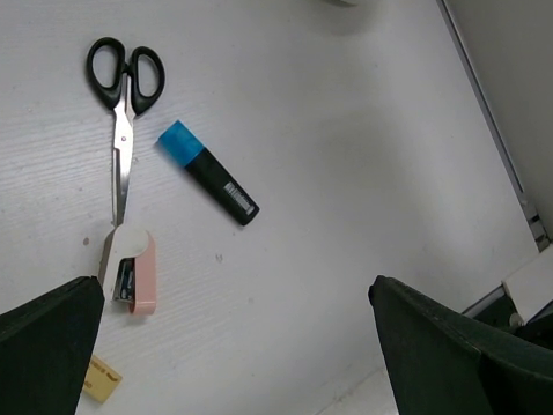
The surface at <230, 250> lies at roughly 39 centimetres from the camera.
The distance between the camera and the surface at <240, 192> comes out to 39 centimetres.
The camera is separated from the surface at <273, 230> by 42 centimetres.
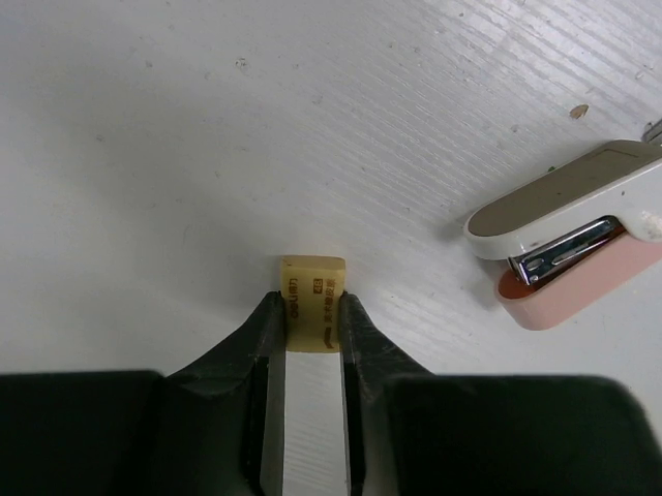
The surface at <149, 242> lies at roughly 14 centimetres from the camera.
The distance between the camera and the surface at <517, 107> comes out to 13 centimetres.
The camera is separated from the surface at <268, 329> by 10 centimetres.
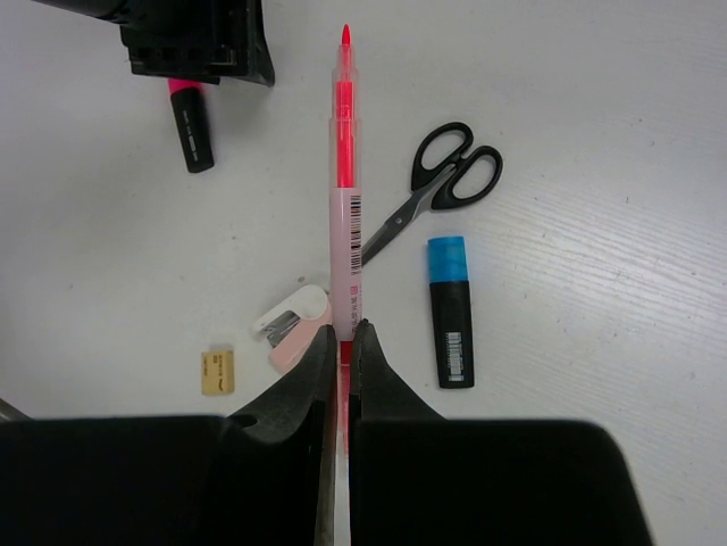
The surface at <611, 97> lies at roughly 32 centimetres from the camera.
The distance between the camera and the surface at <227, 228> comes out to 37 centimetres.
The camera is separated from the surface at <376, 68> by 36 centimetres.
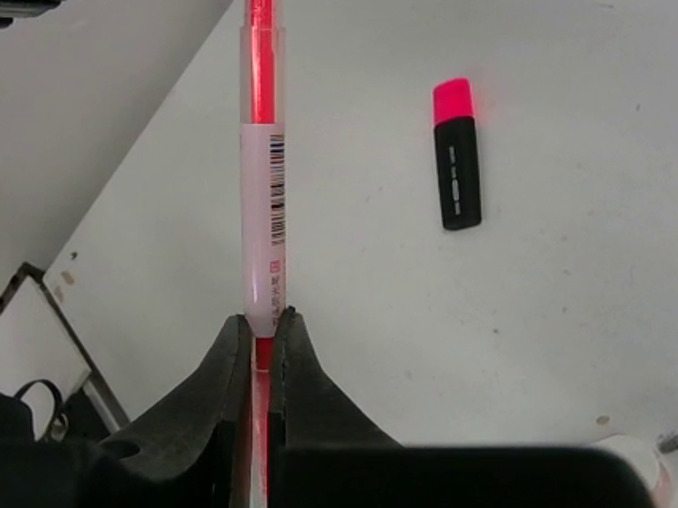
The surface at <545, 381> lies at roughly 32 centimetres from the camera.
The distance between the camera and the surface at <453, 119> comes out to 40 centimetres.
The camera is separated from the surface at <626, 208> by 34 centimetres.
